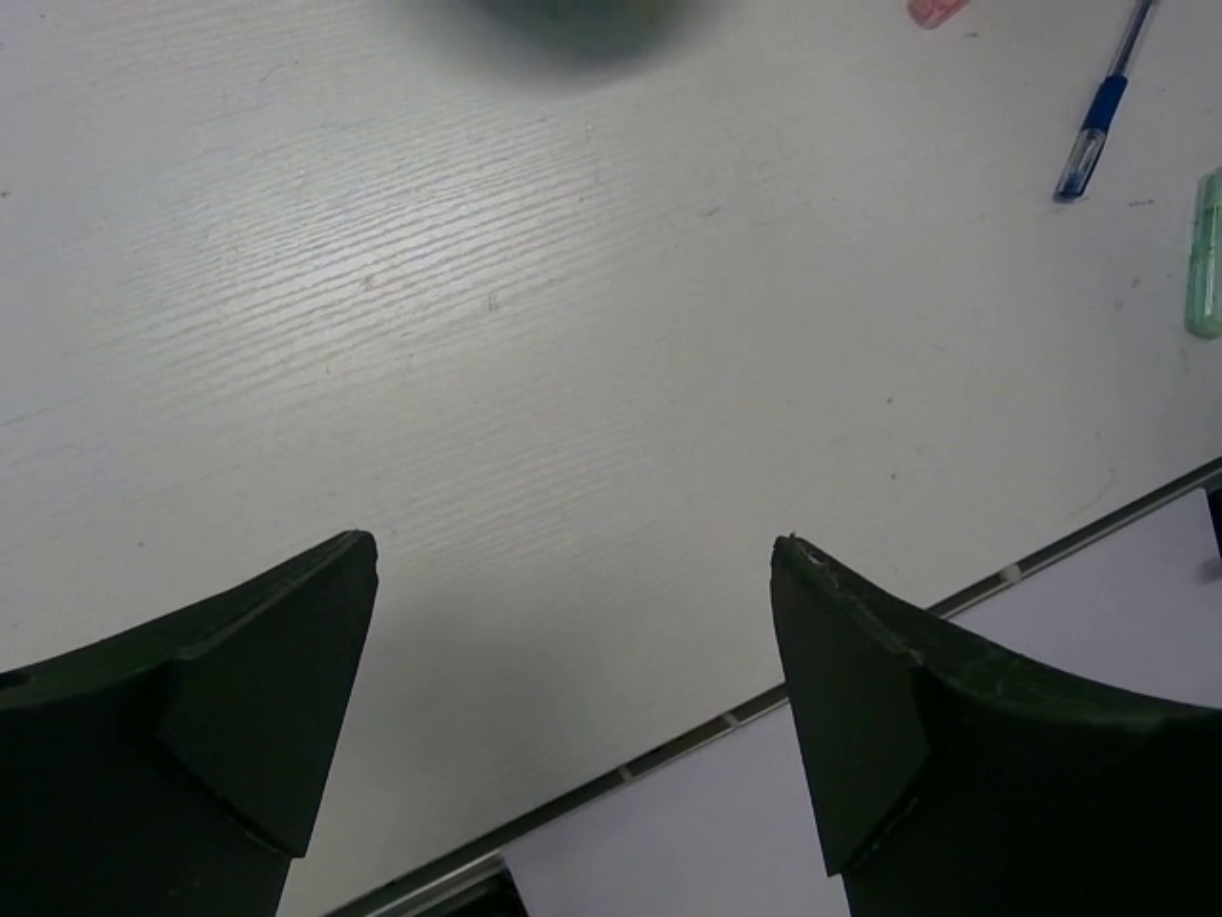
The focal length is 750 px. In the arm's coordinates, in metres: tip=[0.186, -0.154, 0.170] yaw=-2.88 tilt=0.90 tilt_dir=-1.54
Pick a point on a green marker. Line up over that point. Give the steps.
Green marker: pixel (1203, 319)
Going straight down, the gripper lands at: (476, 501)
Error right in the picture ≈ 0.368 m
Error up in the picture ≈ 0.089 m
Picture right, in the arm's axes = (cos(yaw), sin(yaw)) = (cos(-2.88), sin(-2.88)) = (-0.966, -0.259)
Picture up, in the arm's axes = (-sin(yaw), cos(yaw)) = (0.259, -0.966)
Move = error right × picture right + error up × picture up = 0.368 × (-0.966, -0.259) + 0.089 × (0.259, -0.966) = (-0.332, -0.181) m
Goal = tip + move = (0.186, -0.154) + (-0.332, -0.181) = (-0.146, -0.335) m
Distance to move = √((-0.332)² + (-0.181)²) = 0.378 m
Lined up before the move (within 0.02 m)? 0.378 ≥ 0.02, so no
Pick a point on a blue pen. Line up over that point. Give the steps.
Blue pen: pixel (1093, 134)
Going straight down, the gripper lands at: (476, 501)
Error right in the picture ≈ 0.297 m
Error up in the picture ≈ 0.176 m
Picture right, in the arm's axes = (cos(yaw), sin(yaw)) = (cos(-2.88), sin(-2.88)) = (-0.966, -0.259)
Picture up, in the arm's axes = (-sin(yaw), cos(yaw)) = (0.259, -0.966)
Move = error right × picture right + error up × picture up = 0.297 × (-0.966, -0.259) + 0.176 × (0.259, -0.966) = (-0.241, -0.247) m
Goal = tip + move = (0.186, -0.154) + (-0.241, -0.247) = (-0.055, -0.401) m
Distance to move = √((-0.241)² + (-0.247)²) = 0.345 m
Lined up before the move (within 0.02 m)? 0.345 ≥ 0.02, so no
